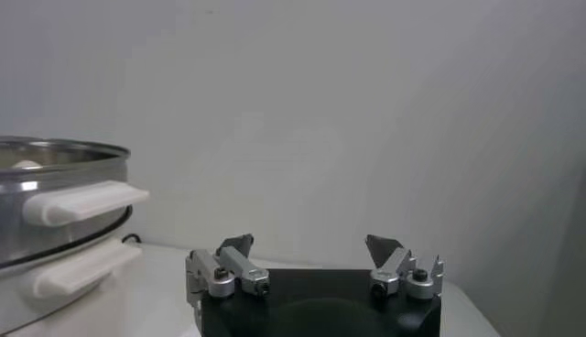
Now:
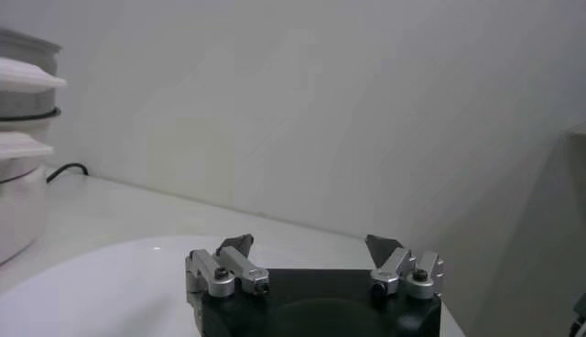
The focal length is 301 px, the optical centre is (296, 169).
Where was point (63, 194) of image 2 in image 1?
[126, 268]
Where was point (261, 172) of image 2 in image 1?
[302, 223]
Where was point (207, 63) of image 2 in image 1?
[241, 129]
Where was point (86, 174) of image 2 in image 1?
[139, 242]
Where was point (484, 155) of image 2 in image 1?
[517, 183]
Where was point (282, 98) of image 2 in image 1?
[314, 152]
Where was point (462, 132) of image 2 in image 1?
[492, 164]
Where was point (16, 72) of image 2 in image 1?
[117, 199]
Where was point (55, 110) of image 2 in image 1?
[128, 206]
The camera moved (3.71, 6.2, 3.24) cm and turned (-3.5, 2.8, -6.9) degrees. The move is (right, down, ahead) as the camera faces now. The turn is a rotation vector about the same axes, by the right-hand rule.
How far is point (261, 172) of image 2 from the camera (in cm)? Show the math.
Same point in image 1: (302, 223)
Lens distortion: small
With the camera's turn undone = (302, 223) rotated by (3.5, -2.8, 6.9) degrees = (282, 204)
Parallax in y = 204 - 172 = 32 px
Pixels from centre = 204 - 169 = 35 px
Depth = (focal length × move down - pixels from centre × move ahead) / parallax = (301 × 6.2 - 35 × 3.24) / 32 = (1866.2 - 113.4) / 32 = 1752.8 / 32 = 54.8 cm
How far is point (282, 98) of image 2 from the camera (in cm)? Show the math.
Same point in image 1: (314, 152)
Lens distortion: small
With the camera's turn undone = (314, 152) rotated by (3.5, -2.8, 6.9) degrees = (302, 135)
Parallax in y = 135 - 98 = 37 px
Pixels from centre = 135 - 169 = -34 px
Depth = (focal length × move down - pixels from centre × move ahead) / parallax = (301 × 6.2 - (-34) × 3.24) / 37 = (1866.2 - (-110.16)) / 37 = 1976.36 / 37 = 53.4 cm
